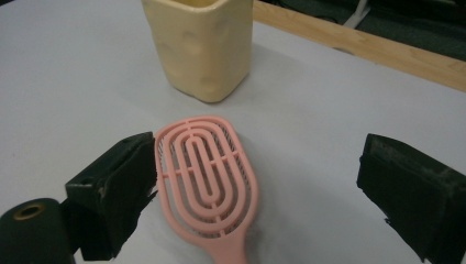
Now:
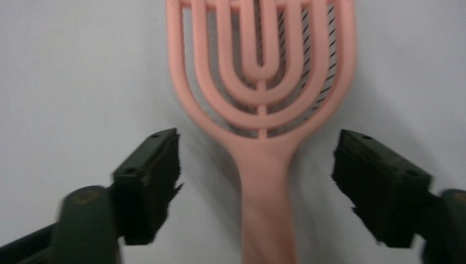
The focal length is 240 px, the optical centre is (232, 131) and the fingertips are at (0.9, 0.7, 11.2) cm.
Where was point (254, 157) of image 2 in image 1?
[220, 249]
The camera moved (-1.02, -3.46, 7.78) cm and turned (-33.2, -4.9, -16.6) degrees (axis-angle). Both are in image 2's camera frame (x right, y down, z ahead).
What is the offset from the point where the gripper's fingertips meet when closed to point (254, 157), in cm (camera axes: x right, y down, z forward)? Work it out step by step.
Same point in image 1: (220, 249)
Lens distortion: small
Corrected for the turn = (220, 249) rotated by (33.2, 4.9, 16.6) degrees = (230, 98)
Disparity in y = 98 - 157 = -59 px
Pixels from centre = 98 - 131 = -33 px
Depth = (focal length * move down - pixels from centre * move ahead) / disparity = (240 * (-3.46) - (-33) * 7.78) / (-59) = (-830.4 - (-256.74)) / (-59) = -573.66 / (-59) = 9.7 cm
Right of the camera = (x - centre x) * depth / focal length = (254 - 232) * 9.7 / 240 = 0.9 cm
Down from the camera = (y - centre y) * depth / focal length = (157 - 131) * 9.7 / 240 = 1.1 cm
From the fingertips = (right, down, depth) - fingertips = (0.9, 1.1, 9.7) - (0.9, 0.7, 11.2) = (0.0, 0.4, -1.5) cm
Between the fingers? yes
